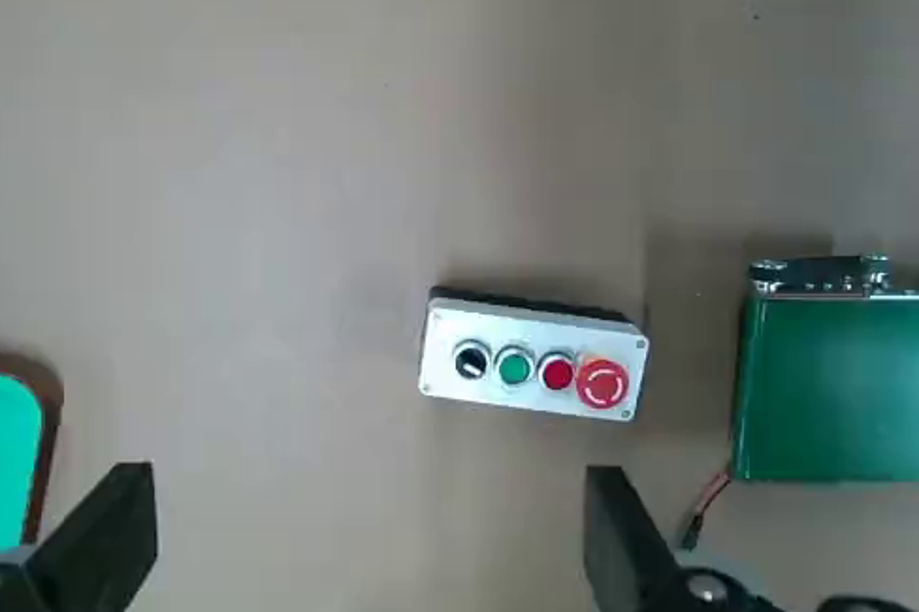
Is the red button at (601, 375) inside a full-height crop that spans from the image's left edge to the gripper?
No.
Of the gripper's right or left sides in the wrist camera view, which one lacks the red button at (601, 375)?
Left.
